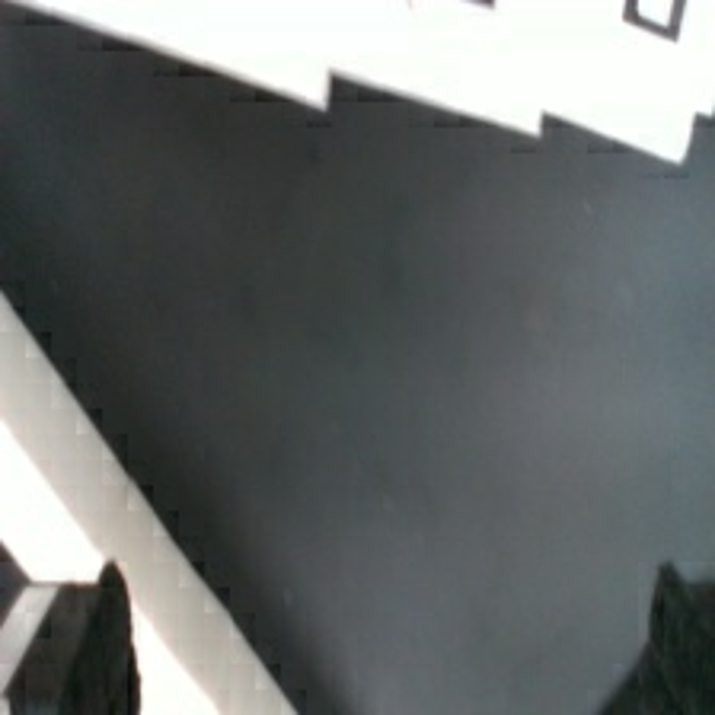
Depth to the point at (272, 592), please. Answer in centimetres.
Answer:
21.0 cm
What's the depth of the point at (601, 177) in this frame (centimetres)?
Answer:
18.1 cm
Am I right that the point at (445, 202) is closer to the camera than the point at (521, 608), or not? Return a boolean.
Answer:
True
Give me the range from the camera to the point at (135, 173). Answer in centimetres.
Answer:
17.8 cm
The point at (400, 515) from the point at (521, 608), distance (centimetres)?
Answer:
5.8 cm
